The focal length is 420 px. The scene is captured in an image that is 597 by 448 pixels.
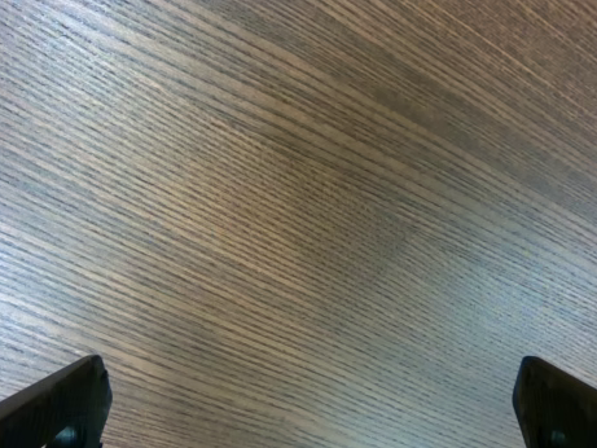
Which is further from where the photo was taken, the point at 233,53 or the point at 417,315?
the point at 417,315

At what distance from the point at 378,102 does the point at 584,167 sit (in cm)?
8.8

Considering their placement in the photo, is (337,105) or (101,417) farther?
(337,105)

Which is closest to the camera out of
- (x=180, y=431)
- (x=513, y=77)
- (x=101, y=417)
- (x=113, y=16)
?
(x=101, y=417)

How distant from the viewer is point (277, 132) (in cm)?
13.7

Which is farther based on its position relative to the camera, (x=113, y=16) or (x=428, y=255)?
(x=428, y=255)

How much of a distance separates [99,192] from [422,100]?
0.110 metres

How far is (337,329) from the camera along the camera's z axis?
162 mm

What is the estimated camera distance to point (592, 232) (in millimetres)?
167

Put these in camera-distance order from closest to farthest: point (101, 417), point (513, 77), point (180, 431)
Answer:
point (101, 417) < point (513, 77) < point (180, 431)

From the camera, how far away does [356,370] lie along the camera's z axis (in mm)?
169

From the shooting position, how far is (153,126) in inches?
5.18

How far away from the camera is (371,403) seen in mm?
175

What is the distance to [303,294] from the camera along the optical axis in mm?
155

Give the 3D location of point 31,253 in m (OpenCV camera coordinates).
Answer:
(-0.085, 0.009, 0.137)

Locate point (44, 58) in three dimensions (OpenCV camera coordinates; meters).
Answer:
(-0.072, -0.047, 0.122)

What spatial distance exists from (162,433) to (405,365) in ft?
0.329

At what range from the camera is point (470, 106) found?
0.474ft

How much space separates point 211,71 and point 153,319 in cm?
8.6

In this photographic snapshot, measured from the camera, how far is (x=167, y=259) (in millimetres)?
144

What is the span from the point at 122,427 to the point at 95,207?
86mm

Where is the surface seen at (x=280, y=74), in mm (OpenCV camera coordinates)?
(-6, -47, 132)

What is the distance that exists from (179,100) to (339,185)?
0.058m
